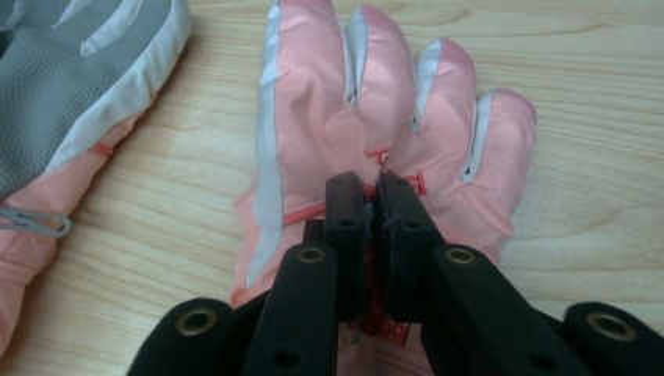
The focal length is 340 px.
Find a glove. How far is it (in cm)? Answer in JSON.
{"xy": [337, 82], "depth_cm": 10.4}
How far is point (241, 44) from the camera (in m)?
0.18
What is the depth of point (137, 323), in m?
0.13
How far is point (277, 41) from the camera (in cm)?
10.9
